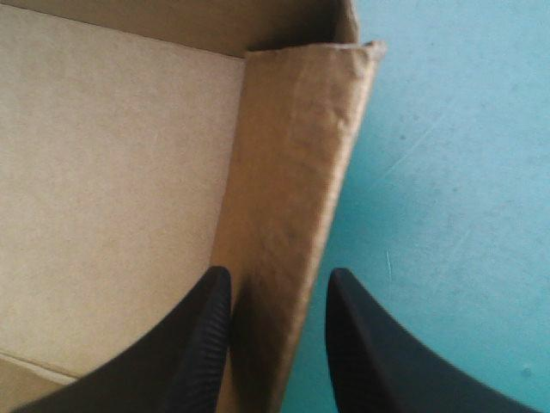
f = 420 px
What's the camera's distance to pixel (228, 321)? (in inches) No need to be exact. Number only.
4
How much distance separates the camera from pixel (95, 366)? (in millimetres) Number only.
215
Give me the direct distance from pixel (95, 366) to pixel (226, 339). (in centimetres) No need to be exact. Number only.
14
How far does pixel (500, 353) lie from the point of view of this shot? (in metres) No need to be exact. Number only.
0.19
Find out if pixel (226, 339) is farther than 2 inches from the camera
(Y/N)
Y
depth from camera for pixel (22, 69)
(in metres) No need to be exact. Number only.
0.20
